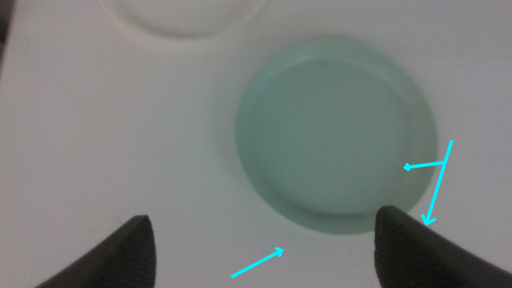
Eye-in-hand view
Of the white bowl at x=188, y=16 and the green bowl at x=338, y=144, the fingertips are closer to the green bowl.
